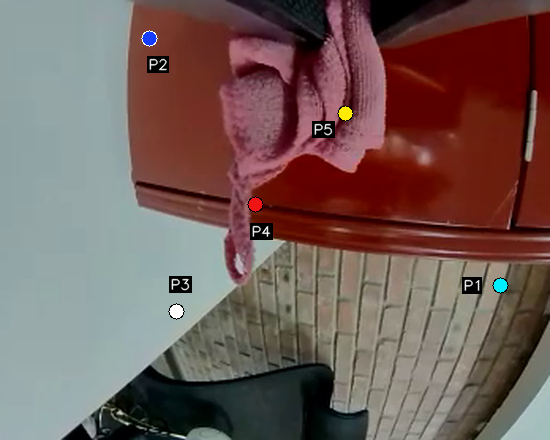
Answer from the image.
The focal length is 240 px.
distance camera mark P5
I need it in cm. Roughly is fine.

9 centimeters

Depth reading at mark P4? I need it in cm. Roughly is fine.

16 centimeters

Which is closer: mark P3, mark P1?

Mark P3

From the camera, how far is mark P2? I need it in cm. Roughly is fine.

15 centimeters

